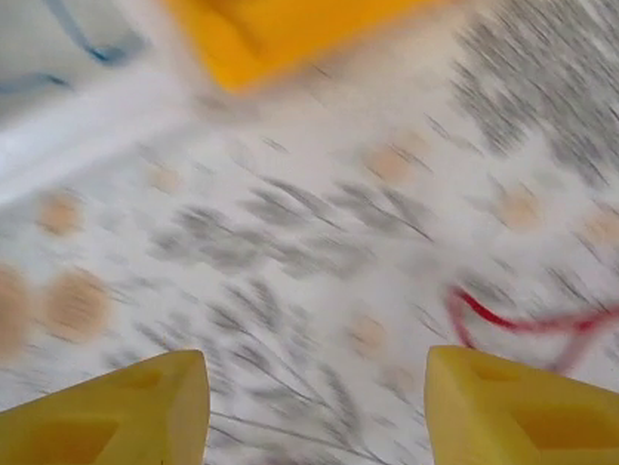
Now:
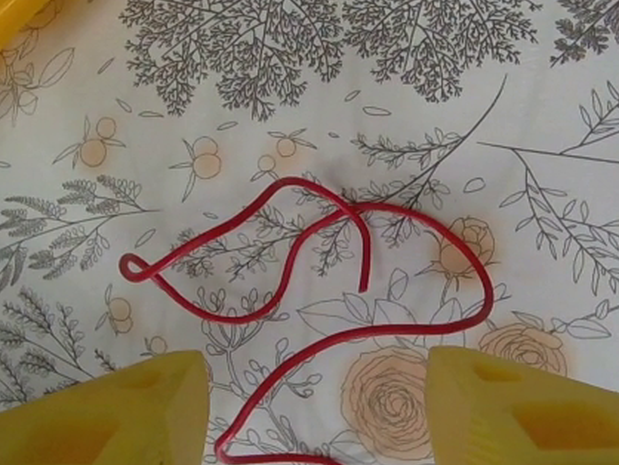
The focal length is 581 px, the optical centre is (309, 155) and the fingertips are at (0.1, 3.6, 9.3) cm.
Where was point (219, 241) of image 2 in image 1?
[510, 297]
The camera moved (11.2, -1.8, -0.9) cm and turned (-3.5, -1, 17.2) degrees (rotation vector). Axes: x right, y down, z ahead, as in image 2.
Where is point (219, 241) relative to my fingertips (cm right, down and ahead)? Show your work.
Same point in image 1: (510, 297)
Lens distortion: small
Corrected for the turn = (510, 297) rotated by (3.5, 1, -17.2) degrees = (547, 195)
Shift in x = 547 - 219 = 328 px
Pixels from centre = 547 - 309 = 238 px
Depth = (focal length * move right - pixels from centre * move ahead) / shift = (581 * 11.2 - 238 * (-0.9)) / 328 = (6507.2 - (-214.2)) / 328 = 6721.4 / 328 = 20.5 cm
Right of the camera = (x - centre x) * depth / focal length = (219 - 309) * 20.5 / 581 = -3.2 cm
Down from the camera = (y - centre y) * depth / focal length = (241 - 155) * 20.5 / 581 = 3.0 cm
From the fingertips = (right, down, depth) - fingertips = (-3.2, 3.0, 20.5) - (0.1, 3.6, 9.3) = (-3.3, -0.6, 11.2) cm
Between the fingers? no
